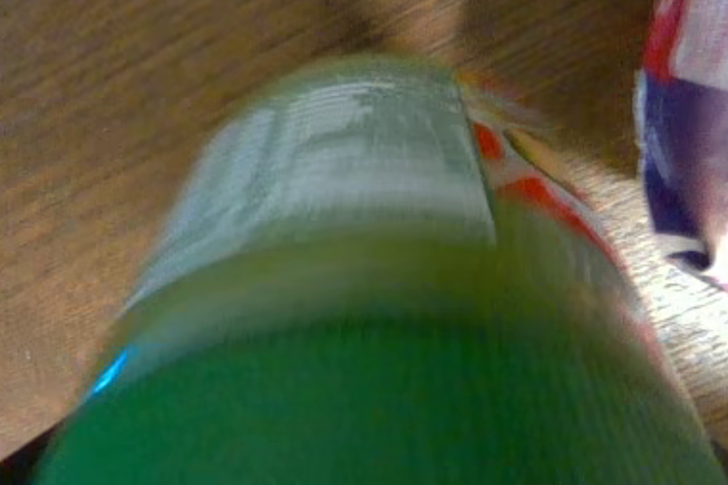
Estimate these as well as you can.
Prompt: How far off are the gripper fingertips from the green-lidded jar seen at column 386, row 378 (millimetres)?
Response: 46 millimetres

